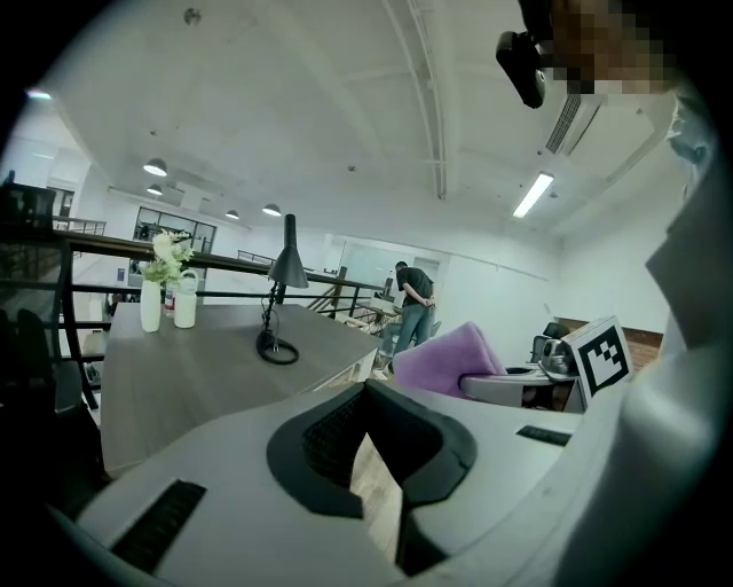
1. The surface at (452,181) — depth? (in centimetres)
288.1 centimetres
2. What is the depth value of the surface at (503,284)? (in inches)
124.0 inches
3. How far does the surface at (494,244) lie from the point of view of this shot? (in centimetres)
320.1 centimetres
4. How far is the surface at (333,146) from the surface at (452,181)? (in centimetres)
245.8 centimetres
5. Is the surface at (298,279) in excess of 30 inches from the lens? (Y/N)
N
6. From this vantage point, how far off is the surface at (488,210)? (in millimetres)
3200 millimetres
